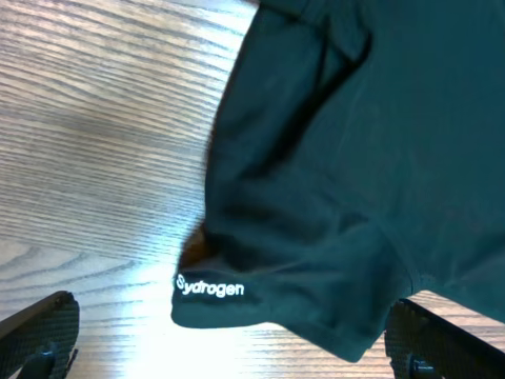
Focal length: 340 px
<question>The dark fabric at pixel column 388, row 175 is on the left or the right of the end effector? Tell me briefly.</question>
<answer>That's right.</answer>
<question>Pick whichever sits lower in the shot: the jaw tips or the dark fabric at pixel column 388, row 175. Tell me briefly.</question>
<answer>In the shot, the jaw tips appear lower than the dark fabric at pixel column 388, row 175.</answer>
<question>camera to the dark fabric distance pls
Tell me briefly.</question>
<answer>Around 234 mm.</answer>
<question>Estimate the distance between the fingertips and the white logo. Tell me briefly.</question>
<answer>approx 144 mm</answer>
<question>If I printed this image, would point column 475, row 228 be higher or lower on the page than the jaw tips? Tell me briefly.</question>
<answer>Point column 475, row 228 is higher in the image.</answer>
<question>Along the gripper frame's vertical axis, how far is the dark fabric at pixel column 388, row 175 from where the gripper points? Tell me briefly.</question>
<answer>It's 21 mm down in the gripper's frame.</answer>
